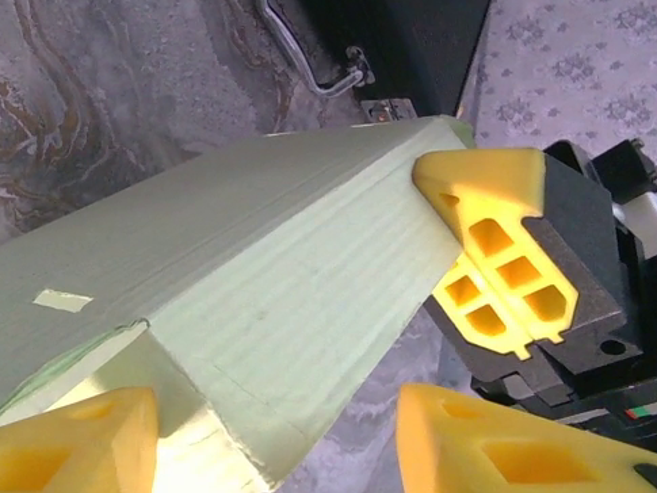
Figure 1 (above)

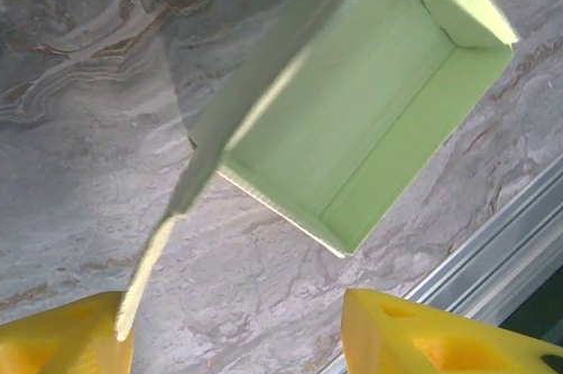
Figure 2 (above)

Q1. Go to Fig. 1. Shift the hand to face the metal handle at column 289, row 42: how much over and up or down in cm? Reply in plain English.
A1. Slide 1.0 cm to the right and 2.5 cm up.

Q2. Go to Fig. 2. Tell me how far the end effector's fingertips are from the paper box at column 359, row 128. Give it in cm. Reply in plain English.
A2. The paper box at column 359, row 128 is 19.7 cm away.

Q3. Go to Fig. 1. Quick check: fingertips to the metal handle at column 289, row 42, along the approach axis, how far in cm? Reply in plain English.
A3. That'd be 28.3 cm.

